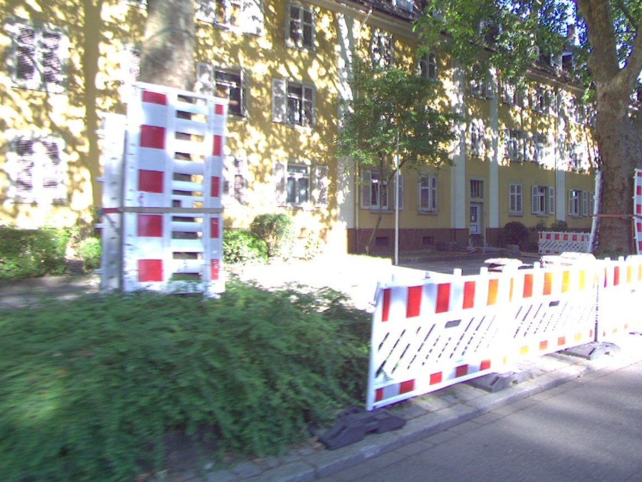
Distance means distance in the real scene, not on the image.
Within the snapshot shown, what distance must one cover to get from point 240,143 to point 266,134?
119cm

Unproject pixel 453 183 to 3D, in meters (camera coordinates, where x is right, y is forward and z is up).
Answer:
(6.47, 26.78, 2.71)

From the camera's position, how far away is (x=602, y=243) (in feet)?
41.6

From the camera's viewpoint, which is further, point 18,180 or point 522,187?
point 522,187

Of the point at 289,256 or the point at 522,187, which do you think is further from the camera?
the point at 522,187

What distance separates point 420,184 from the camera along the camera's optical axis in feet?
82.8

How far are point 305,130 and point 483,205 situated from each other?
1206 cm

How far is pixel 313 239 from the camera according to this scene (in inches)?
731

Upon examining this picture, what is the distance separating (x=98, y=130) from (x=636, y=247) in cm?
1160

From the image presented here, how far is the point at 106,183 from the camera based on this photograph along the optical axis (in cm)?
537

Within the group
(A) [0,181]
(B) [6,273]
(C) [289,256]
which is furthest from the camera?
(C) [289,256]

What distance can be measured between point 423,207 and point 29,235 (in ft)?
57.2

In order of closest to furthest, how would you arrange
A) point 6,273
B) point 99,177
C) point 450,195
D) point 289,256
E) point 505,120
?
point 99,177 → point 6,273 → point 289,256 → point 450,195 → point 505,120

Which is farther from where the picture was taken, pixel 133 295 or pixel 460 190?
pixel 460 190

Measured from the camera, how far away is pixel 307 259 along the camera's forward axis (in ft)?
59.0

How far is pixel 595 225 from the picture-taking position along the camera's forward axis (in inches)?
503

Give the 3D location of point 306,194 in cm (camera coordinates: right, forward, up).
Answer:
(-54, 2145, 175)

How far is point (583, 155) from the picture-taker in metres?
35.8

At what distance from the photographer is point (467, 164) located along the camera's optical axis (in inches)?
1078

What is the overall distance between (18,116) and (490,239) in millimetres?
22152

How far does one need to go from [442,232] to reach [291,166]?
29.6ft

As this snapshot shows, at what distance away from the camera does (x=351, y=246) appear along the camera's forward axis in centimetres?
2249

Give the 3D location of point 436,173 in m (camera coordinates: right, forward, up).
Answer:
(5.51, 26.02, 3.11)
